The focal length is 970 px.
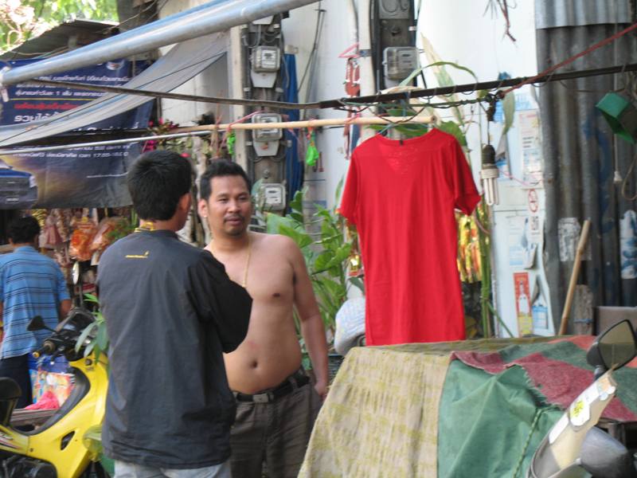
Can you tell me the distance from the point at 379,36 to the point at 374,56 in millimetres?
140

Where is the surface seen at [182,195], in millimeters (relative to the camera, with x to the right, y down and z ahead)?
(-571, -183, 4062)

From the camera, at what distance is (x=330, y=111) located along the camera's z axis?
386 inches

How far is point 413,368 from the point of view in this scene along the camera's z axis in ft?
13.2

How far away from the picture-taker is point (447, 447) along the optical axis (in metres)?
3.66

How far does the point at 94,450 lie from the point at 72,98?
5619 millimetres

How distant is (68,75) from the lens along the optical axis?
34.9ft

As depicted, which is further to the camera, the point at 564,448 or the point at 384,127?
the point at 384,127

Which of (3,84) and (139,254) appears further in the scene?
(3,84)

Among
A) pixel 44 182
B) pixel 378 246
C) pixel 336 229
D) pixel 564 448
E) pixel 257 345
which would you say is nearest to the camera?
pixel 564 448

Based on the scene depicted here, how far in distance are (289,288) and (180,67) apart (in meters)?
5.54

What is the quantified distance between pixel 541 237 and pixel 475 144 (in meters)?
1.13

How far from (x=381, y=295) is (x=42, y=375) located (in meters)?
3.16

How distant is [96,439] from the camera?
236 inches

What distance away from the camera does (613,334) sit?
2.54m

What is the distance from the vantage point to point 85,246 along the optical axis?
37.8 feet

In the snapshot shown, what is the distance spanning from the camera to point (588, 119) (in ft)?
17.7

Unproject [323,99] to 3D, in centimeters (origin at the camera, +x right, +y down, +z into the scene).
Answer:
(5, -144, 998)

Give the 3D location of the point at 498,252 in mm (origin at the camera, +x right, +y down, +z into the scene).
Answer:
(1358, 105, 7305)

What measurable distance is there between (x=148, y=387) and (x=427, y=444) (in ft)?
3.74

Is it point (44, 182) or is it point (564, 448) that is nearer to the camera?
point (564, 448)

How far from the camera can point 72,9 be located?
58.0ft

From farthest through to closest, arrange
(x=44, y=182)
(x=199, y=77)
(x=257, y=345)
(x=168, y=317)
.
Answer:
(x=199, y=77)
(x=44, y=182)
(x=257, y=345)
(x=168, y=317)
